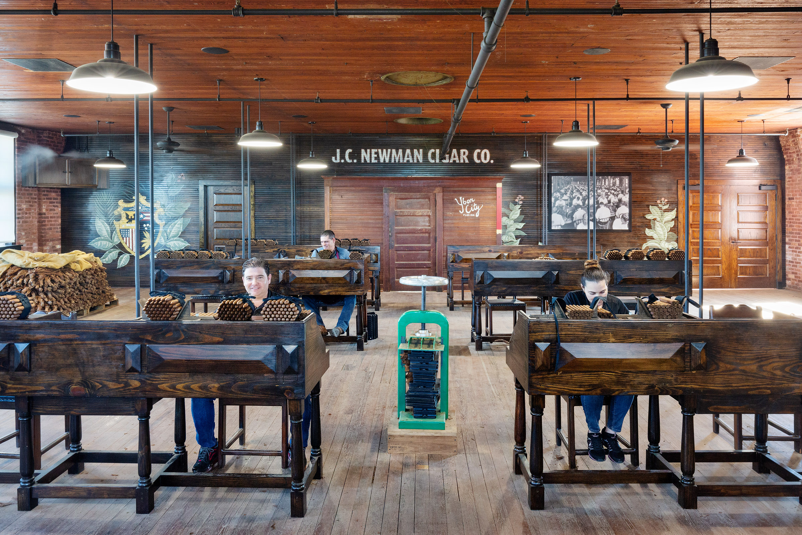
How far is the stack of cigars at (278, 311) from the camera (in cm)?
286.3
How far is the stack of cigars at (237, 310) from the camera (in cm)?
287.7
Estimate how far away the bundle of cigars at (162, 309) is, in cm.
285.4
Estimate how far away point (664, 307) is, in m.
3.105
